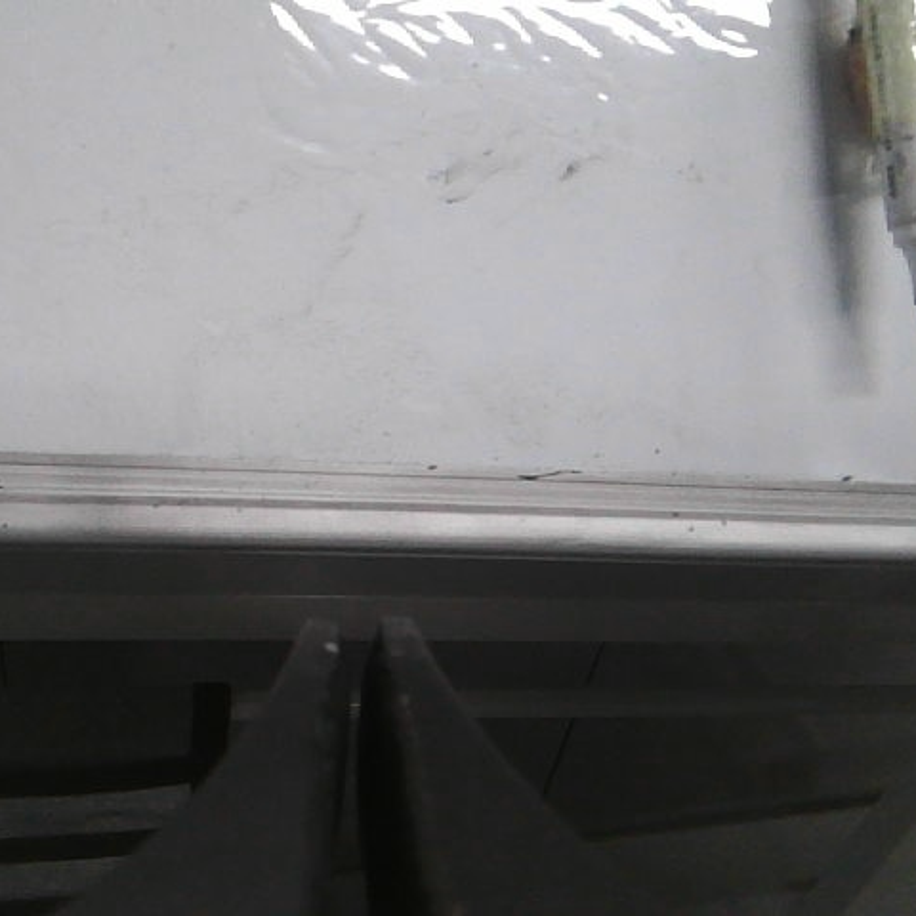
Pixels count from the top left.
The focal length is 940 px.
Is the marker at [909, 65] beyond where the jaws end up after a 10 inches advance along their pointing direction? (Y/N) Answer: N
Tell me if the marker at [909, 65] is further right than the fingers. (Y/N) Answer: Y
